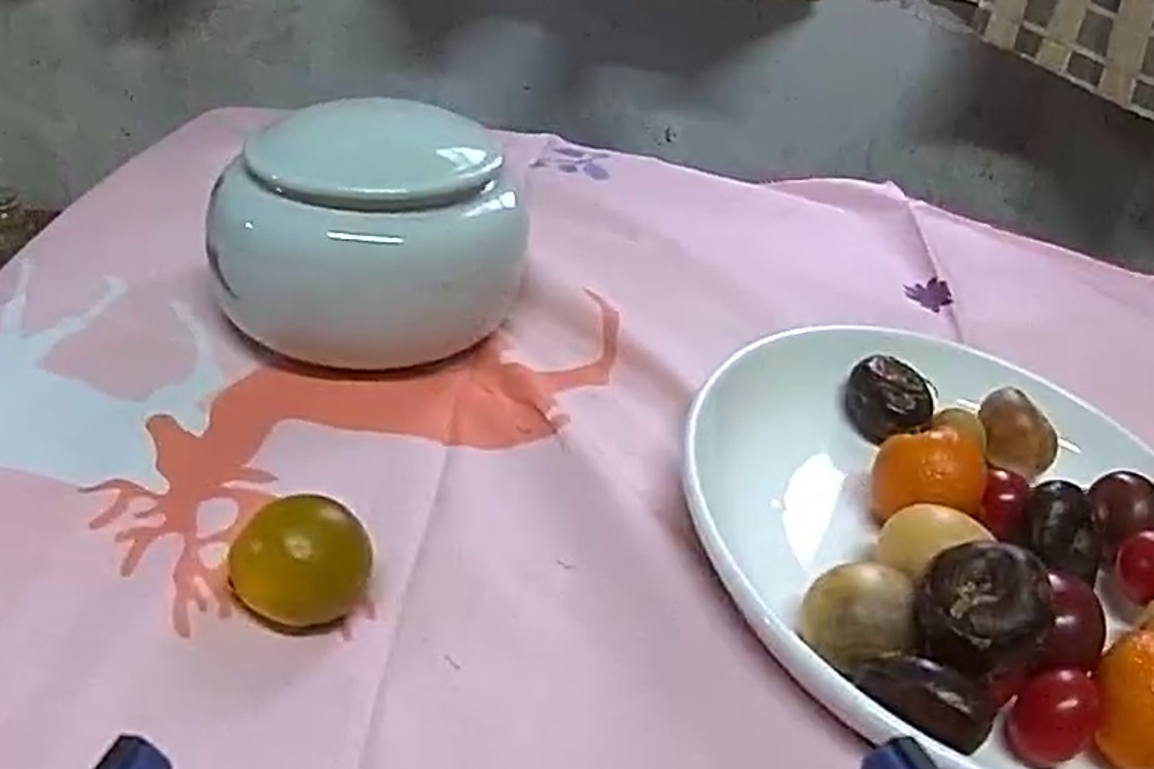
[request] The arm sets a ruler down so it separates the tomato at (1054, 712) from the white ceramic jar. Which side of the ruler is the white ceramic jar on in the image, right or left?
A: left
B: right
[reply] A
[request] Horizontally speaking, is the tomato at (1054, 712) between the white ceramic jar and the left edge of the image?
A: yes
B: no
[reply] B
[request] If you convert top-origin pixel y to y-up coordinates using y' = height - y, which has the larger y', the tomato at (1054, 712) or the white ceramic jar?
A: the tomato
B: the white ceramic jar
[reply] B
